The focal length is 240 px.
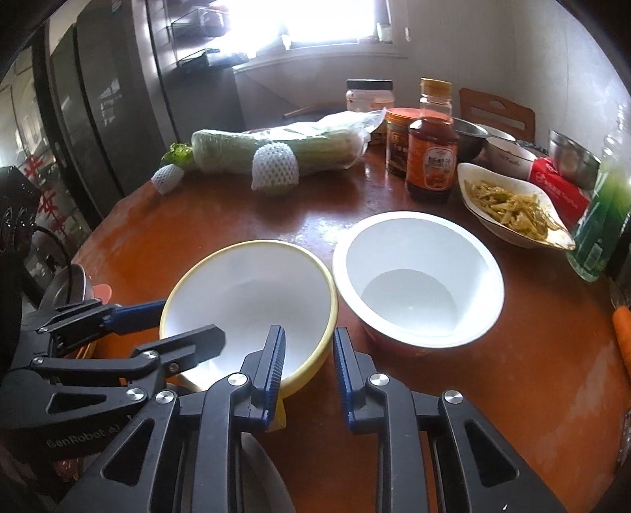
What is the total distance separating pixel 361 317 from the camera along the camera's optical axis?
11.5 cm

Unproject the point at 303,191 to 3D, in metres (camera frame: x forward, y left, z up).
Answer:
(0.314, 0.010, 0.105)

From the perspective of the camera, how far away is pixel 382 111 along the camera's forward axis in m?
0.269

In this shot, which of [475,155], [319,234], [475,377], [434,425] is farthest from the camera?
[475,155]

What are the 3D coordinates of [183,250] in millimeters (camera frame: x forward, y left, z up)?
(259, 150, 24)

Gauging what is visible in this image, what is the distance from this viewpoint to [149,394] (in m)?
0.068

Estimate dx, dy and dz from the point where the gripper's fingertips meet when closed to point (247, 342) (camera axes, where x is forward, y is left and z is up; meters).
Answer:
(0.033, 0.046, -0.014)

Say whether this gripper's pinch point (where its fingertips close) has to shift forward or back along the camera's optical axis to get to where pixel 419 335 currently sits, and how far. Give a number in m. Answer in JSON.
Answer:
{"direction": "back", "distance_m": 0.025}

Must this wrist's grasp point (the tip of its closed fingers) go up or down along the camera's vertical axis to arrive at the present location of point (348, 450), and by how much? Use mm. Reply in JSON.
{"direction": "down", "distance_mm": 69}

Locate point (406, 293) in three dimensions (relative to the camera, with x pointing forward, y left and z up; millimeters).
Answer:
(177, -73, -17)

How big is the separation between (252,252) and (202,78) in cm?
114.1

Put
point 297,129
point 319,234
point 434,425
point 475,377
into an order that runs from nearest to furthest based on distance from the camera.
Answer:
point 434,425 < point 475,377 < point 319,234 < point 297,129

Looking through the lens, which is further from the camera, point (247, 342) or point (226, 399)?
point (247, 342)

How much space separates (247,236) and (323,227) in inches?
3.31

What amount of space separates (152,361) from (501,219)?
323 mm

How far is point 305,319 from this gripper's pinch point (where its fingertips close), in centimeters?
2.6

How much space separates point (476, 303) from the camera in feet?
0.404

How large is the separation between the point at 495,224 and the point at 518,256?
5.7 centimetres

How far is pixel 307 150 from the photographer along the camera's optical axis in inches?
11.48

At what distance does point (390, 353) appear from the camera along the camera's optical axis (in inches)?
6.03

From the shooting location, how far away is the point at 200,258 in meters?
0.244

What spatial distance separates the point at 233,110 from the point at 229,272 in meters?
1.286

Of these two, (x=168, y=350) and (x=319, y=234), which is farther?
(x=319, y=234)

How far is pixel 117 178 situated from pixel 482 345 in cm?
142.8

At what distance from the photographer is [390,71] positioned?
0.864 meters

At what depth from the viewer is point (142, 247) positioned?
0.917 ft

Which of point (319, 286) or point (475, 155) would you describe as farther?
point (475, 155)
